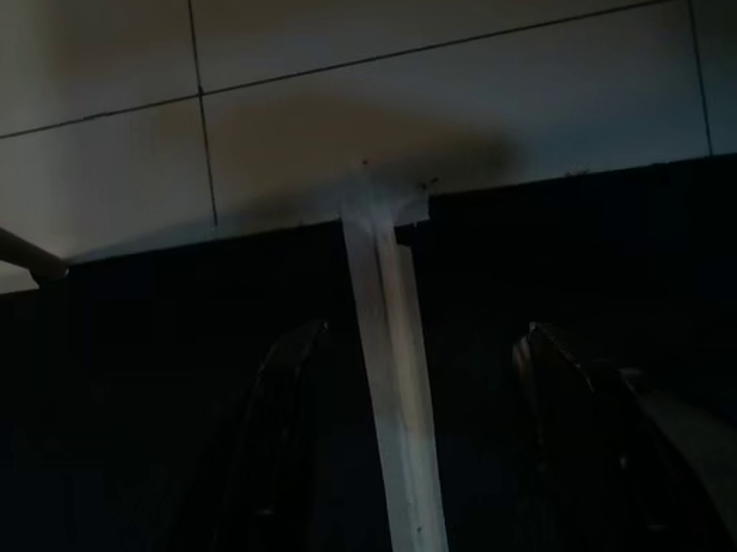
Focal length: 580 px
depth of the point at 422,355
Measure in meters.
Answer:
0.668
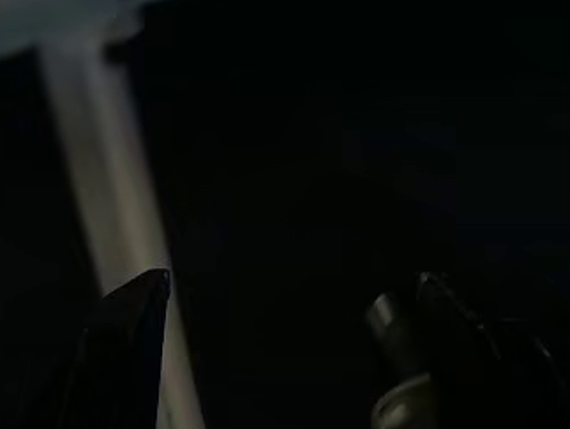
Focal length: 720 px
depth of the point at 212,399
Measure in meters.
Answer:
0.681
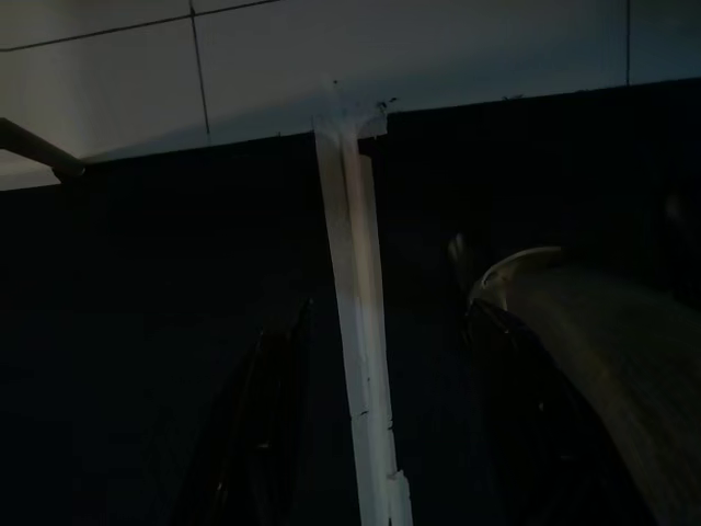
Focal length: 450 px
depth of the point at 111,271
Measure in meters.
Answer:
0.704
